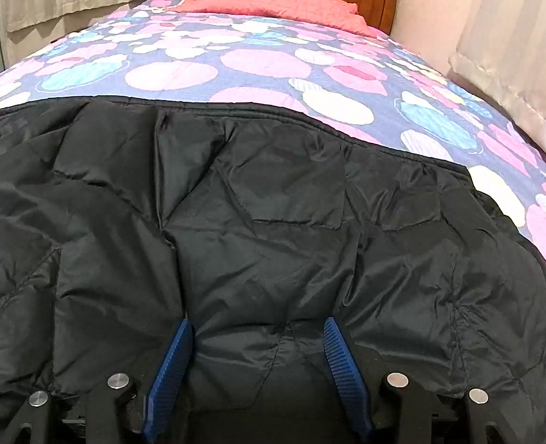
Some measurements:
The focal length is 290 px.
Q1. How far do you reckon the black puffer jacket located at (256,229) is from the spot at pixel (215,430)? Not visible? Then just say none.
A1. They're about 0.092 m apart.

